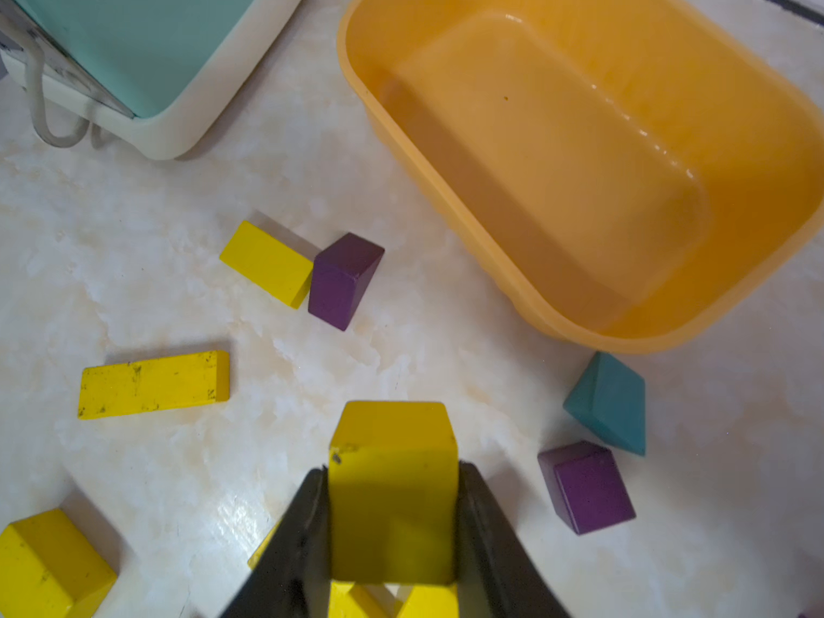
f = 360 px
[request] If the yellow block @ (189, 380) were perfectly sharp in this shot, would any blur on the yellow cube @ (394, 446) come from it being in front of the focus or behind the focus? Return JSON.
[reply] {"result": "in front of the focus"}
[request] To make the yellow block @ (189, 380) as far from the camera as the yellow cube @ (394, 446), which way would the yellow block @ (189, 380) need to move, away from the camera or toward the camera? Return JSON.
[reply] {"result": "toward the camera"}
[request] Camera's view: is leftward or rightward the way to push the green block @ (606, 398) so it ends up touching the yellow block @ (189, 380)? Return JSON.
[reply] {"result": "leftward"}
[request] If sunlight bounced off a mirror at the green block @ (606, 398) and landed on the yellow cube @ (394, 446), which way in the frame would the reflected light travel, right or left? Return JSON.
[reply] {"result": "left"}
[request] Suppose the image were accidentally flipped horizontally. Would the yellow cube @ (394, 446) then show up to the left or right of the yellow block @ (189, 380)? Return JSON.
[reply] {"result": "left"}
